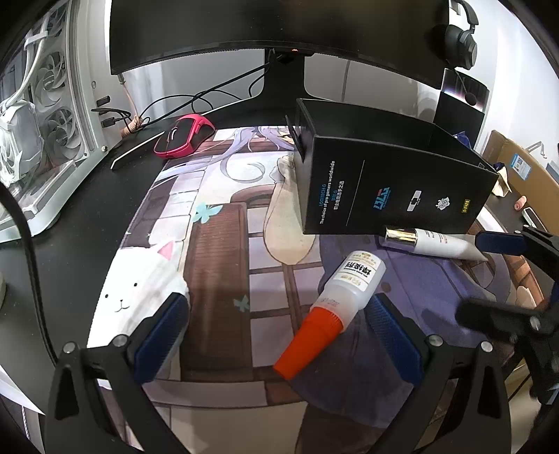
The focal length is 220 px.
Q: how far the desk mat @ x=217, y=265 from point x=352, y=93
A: 54.0 cm
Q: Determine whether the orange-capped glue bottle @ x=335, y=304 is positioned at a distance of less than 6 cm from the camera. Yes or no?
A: no
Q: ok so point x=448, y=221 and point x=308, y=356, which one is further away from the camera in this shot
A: point x=448, y=221
